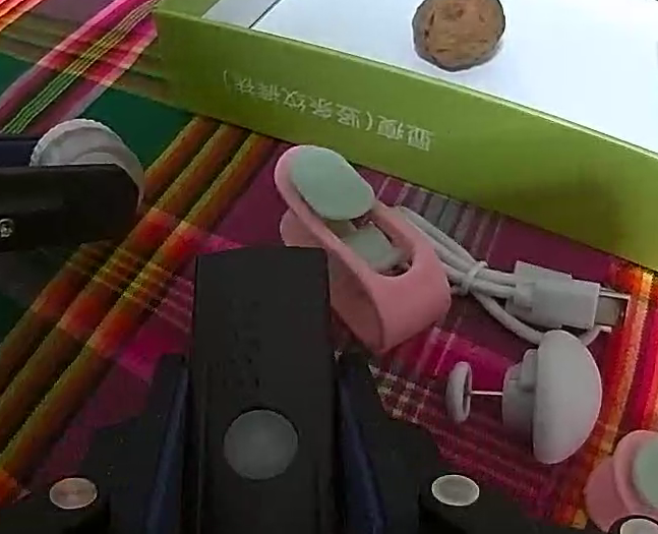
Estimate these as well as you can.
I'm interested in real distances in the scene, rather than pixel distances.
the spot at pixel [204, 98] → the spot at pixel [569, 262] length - 11 centimetres.
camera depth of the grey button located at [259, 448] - 10 centimetres.
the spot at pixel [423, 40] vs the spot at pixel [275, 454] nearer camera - The spot at pixel [275, 454].
